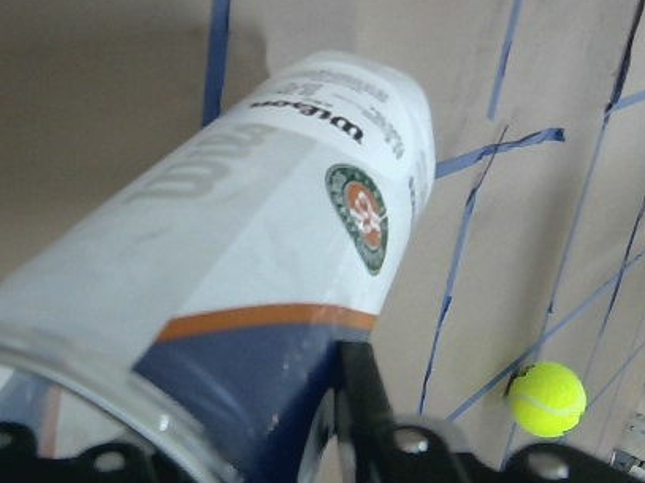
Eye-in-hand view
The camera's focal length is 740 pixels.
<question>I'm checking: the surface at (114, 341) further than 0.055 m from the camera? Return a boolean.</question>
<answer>true</answer>
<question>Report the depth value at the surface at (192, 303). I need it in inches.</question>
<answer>5.3 in</answer>
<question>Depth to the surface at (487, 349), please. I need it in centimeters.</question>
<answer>63.0 cm</answer>
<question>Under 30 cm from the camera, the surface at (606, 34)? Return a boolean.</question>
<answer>false</answer>
